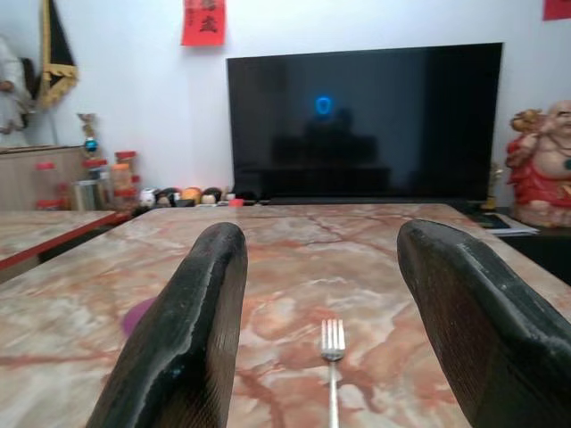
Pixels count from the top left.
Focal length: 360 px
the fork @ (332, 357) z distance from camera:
14.5 inches
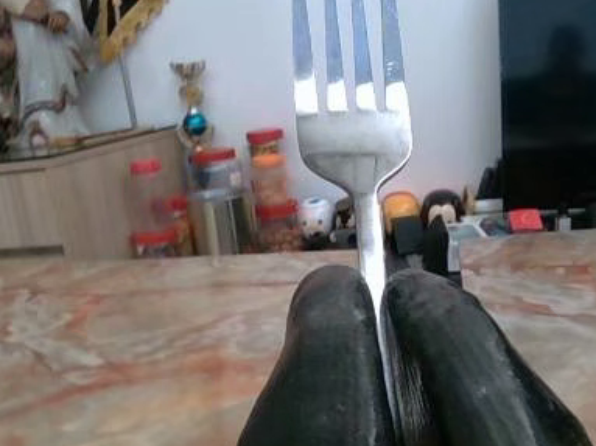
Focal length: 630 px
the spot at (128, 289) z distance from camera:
34.8 inches
